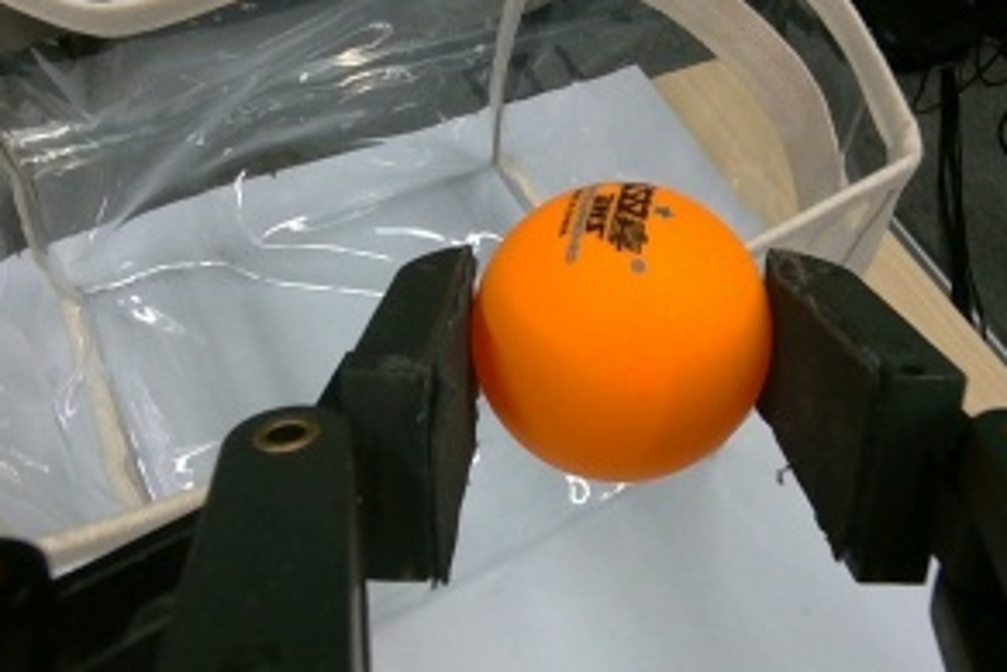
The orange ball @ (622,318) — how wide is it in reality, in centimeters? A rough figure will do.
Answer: 3
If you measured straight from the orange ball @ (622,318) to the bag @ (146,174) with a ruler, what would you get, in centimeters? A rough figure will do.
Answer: 30
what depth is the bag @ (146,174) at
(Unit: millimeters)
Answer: 307
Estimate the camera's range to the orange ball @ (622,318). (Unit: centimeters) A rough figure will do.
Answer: 7
